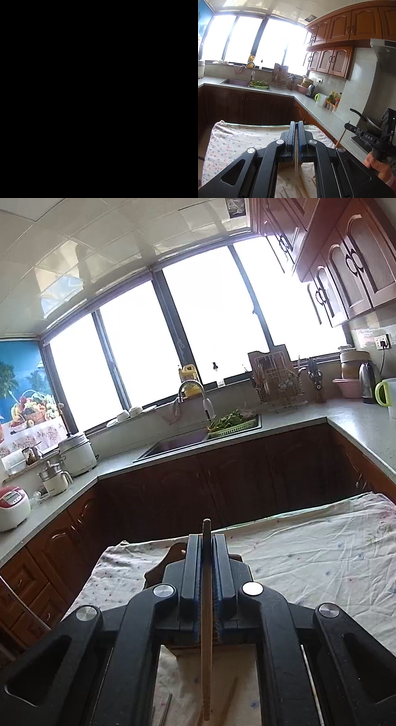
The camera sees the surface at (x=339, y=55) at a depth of 1048mm.
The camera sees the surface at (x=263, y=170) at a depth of 47mm.
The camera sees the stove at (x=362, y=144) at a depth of 543mm.
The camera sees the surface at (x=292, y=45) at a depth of 1862mm.
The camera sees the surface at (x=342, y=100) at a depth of 1007mm.
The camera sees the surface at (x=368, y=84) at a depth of 718mm.
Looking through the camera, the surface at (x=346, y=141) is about 573mm away.
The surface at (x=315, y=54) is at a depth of 1527mm.
